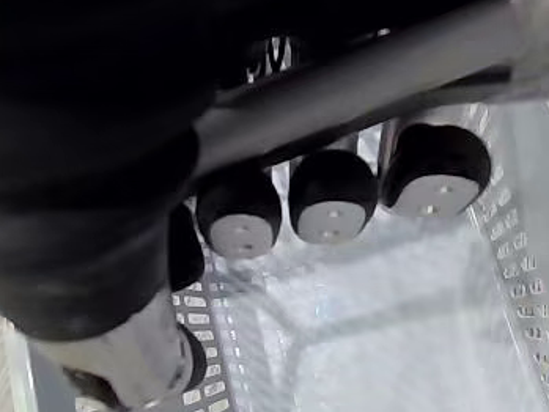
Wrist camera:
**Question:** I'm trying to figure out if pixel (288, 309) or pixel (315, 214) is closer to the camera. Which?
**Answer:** Pixel (315, 214).

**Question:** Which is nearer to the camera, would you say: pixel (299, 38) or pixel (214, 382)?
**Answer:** Pixel (299, 38).

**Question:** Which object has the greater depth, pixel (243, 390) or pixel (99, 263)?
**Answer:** Pixel (243, 390).

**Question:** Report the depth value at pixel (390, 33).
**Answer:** 7.4 cm.

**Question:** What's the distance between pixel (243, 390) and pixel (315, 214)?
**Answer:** 27.8 cm.

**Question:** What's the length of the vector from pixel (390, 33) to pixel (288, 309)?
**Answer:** 31.2 cm.

